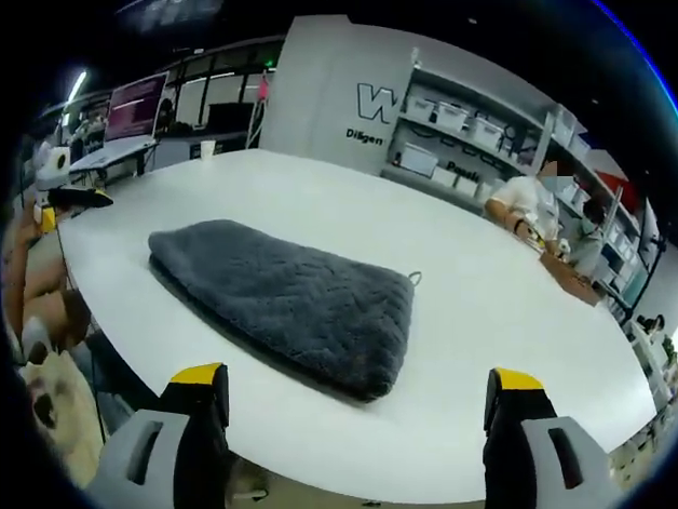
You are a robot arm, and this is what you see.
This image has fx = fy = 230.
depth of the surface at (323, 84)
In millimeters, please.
roughly 2246 millimeters
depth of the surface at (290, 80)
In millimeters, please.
roughly 2216 millimeters
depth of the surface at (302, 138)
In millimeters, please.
roughly 2605 millimeters
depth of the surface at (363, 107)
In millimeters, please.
roughly 2362 millimeters
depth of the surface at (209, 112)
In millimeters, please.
roughly 2970 millimeters
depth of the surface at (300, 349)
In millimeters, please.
roughly 189 millimeters
